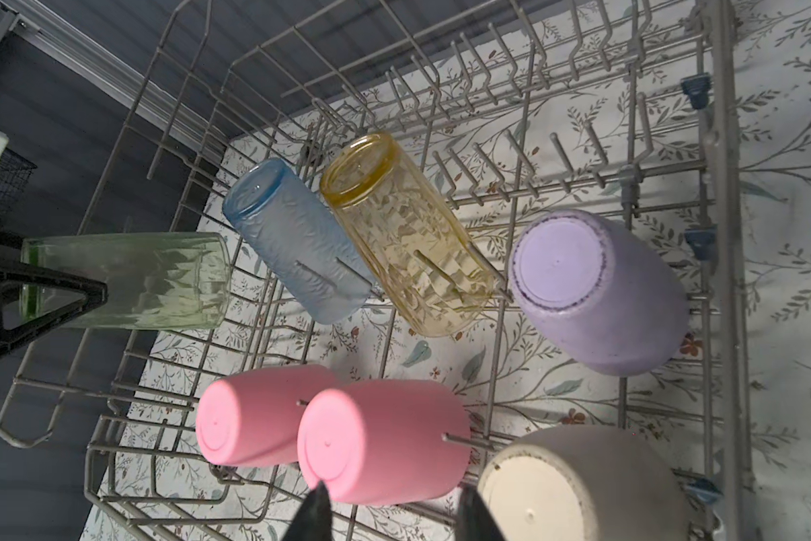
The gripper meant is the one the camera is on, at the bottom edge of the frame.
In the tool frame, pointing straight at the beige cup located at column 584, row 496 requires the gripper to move down.
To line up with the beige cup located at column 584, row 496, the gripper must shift right.
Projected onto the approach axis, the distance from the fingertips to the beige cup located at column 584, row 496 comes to 5.6 centimeters.
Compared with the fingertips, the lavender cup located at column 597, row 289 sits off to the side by 9.0 centimeters right.
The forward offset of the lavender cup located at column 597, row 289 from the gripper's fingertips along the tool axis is 11.4 centimeters.
